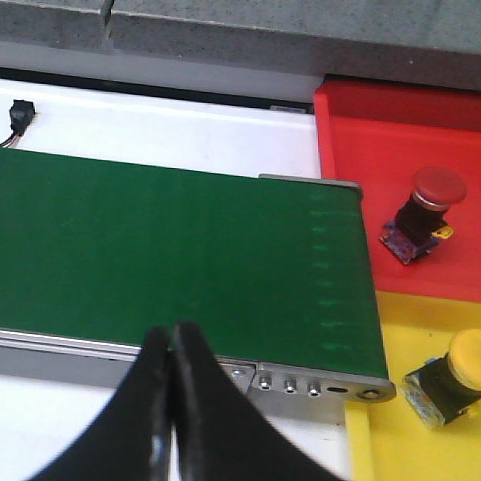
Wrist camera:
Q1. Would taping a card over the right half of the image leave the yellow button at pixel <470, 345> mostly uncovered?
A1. no

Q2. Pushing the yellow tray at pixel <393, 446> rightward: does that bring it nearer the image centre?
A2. no

